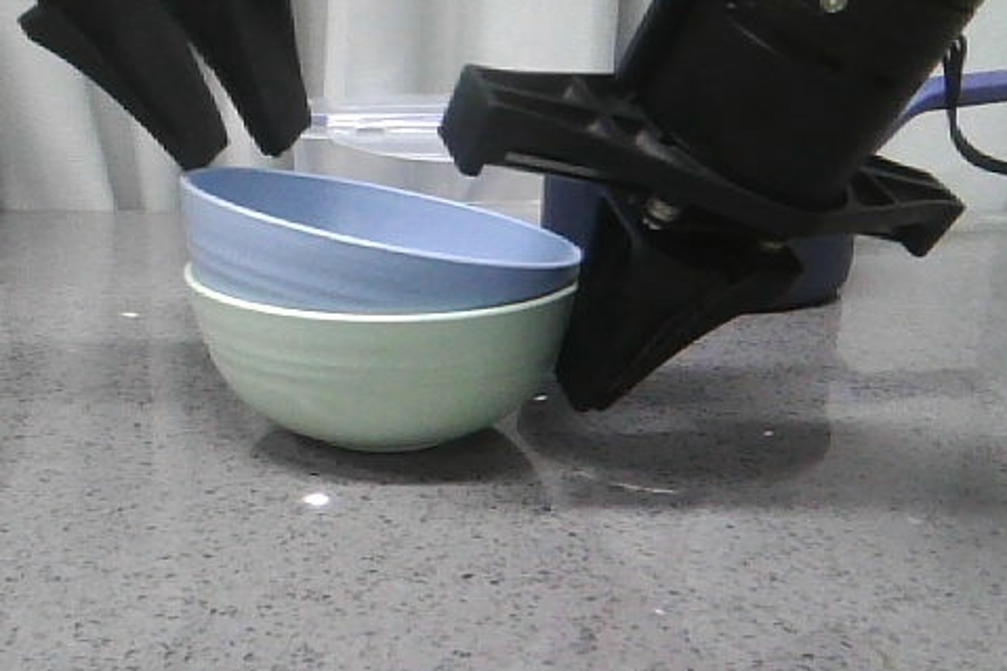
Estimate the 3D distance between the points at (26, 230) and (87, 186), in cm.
5.7
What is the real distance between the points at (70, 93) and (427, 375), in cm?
53.9
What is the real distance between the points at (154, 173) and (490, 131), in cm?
56.2
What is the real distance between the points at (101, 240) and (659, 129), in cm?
57.6
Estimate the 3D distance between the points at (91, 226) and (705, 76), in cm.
58.6
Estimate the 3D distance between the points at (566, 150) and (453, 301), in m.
0.061
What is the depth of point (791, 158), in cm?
24.7
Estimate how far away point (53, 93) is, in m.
0.717
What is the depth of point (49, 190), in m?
0.742
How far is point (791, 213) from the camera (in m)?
0.256
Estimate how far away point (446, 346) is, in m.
0.295
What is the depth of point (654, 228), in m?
0.262
